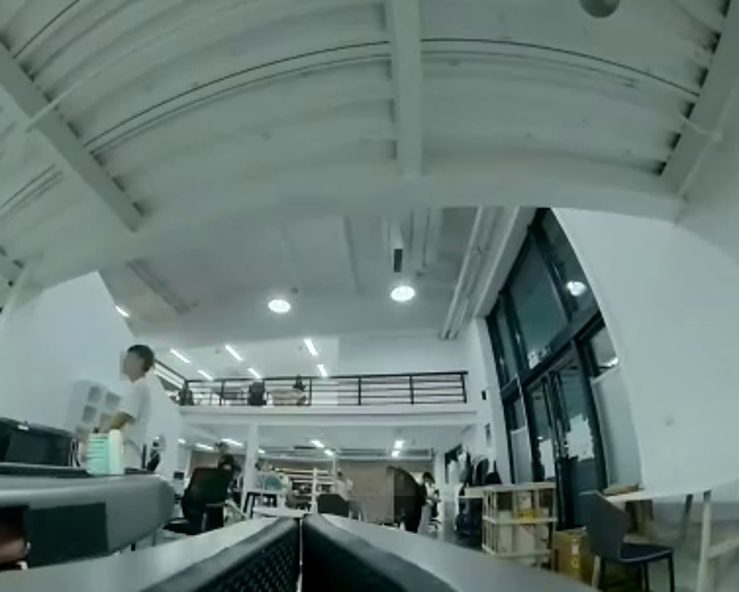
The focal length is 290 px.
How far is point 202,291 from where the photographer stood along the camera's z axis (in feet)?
22.597

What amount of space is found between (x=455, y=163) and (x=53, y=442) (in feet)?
11.464

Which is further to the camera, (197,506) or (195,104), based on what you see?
(197,506)

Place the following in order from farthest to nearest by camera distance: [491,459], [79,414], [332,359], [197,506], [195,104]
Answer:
[332,359] > [491,459] > [79,414] > [197,506] > [195,104]

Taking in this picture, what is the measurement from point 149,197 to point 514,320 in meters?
5.619

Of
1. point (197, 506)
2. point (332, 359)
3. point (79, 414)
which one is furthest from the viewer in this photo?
point (332, 359)

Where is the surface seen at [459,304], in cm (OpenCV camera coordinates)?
(191.5, 15.2, 640.6)

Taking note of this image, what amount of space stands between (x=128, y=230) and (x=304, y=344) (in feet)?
19.310

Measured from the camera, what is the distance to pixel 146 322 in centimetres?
740.8

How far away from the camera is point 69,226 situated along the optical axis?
1.631 metres

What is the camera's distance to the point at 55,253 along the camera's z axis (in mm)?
1753

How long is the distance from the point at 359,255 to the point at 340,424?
12.145 ft

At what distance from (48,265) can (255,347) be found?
5.793 meters

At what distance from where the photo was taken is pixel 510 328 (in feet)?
17.543

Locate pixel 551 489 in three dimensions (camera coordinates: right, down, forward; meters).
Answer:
(1.668, 1.537, 2.091)

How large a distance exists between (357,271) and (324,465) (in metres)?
4.703

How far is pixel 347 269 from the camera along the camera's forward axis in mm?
6651

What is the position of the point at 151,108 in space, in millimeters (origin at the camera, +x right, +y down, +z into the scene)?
(-1061, -1068, 1241)

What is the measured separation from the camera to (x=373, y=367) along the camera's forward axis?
23.152 ft

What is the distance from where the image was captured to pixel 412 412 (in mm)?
6159

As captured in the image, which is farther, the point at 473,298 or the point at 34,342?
the point at 473,298

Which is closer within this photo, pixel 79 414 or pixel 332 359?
pixel 79 414

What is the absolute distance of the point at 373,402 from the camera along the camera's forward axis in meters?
6.467
